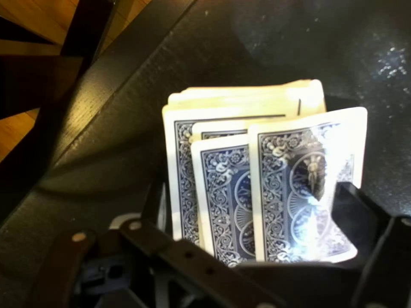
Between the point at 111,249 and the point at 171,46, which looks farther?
the point at 171,46

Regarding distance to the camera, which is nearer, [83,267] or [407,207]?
[83,267]

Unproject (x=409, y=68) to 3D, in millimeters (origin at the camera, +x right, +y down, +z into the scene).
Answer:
(100, -42, 159)

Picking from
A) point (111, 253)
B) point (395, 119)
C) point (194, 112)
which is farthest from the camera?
point (395, 119)

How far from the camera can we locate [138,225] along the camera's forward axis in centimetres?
11.2

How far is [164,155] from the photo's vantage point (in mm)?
165

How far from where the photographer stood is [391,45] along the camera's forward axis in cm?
15.5

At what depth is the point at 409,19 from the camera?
15.2cm

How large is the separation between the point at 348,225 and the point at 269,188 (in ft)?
0.128

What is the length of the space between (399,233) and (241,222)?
7.1 centimetres

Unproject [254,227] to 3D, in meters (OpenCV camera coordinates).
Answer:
(0.025, 0.037, 0.161)

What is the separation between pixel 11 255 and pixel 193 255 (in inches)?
5.67

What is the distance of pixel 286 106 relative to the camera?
148mm

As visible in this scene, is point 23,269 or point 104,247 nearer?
point 104,247

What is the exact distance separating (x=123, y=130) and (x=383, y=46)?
0.133m

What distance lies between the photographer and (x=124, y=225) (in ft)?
0.369

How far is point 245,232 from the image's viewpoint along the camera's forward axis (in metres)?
0.162

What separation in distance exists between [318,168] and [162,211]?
0.252 ft

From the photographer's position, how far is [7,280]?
0.601 ft

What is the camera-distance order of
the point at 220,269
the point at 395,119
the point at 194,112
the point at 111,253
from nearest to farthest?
1. the point at 220,269
2. the point at 111,253
3. the point at 194,112
4. the point at 395,119

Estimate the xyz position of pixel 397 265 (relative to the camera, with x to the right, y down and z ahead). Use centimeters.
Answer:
(5.2, 3.0, 8.8)

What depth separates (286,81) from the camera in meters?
0.157

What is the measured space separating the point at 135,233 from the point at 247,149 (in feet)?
0.217
